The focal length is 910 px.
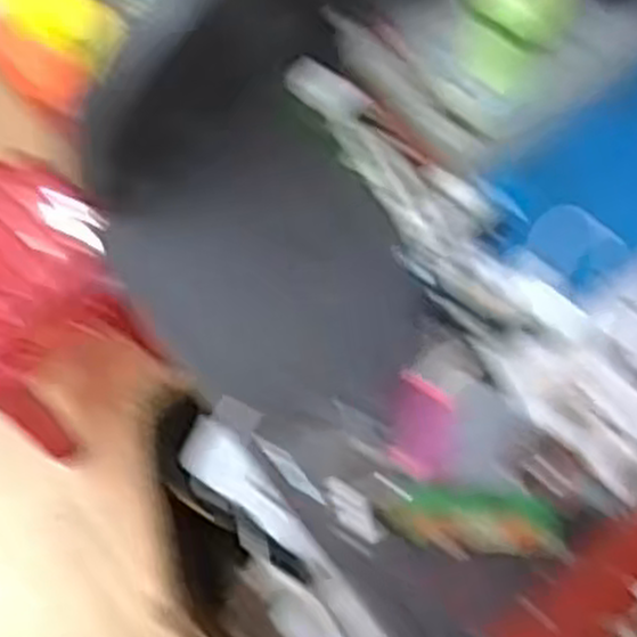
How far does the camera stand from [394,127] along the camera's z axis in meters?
0.718

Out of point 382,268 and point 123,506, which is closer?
point 382,268

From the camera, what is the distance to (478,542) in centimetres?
60.4

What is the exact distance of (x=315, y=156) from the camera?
0.717m

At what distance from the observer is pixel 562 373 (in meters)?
0.630

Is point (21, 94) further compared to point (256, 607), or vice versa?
point (21, 94)

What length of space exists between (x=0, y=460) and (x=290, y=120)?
0.890 meters

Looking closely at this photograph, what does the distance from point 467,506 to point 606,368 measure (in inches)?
5.16

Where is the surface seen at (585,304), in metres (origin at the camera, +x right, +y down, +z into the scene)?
(0.188, -0.010, 0.646)

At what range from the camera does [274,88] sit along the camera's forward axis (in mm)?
710

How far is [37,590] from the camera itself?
138.0cm

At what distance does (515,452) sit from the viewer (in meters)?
0.649

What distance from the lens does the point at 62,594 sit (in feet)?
4.534

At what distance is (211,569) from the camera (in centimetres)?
121.3

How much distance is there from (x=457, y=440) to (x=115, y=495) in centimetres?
85.1

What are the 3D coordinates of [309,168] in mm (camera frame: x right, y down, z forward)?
(-7, -119, 718)

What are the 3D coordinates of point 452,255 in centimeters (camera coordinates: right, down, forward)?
(9.7, -4.5, 65.9)

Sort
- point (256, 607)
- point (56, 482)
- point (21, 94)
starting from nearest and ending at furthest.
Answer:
point (256, 607)
point (56, 482)
point (21, 94)

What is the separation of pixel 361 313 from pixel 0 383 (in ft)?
2.219

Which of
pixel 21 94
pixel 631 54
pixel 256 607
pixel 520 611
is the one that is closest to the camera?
pixel 520 611

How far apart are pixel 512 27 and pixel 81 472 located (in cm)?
102.3

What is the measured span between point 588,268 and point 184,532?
2.446 feet
